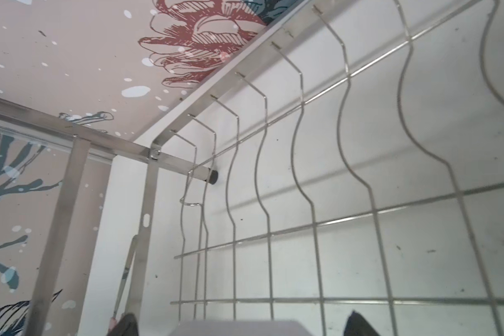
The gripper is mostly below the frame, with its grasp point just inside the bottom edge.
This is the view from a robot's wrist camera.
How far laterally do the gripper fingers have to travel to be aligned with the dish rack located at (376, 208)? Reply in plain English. In the left-right direction, the dish rack located at (376, 208) is displaced from the claw by 3.5 inches right.
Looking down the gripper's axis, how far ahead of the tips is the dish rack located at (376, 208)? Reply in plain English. The forward distance from the fingertips along the gripper's axis to the dish rack located at (376, 208) is 3.5 inches.
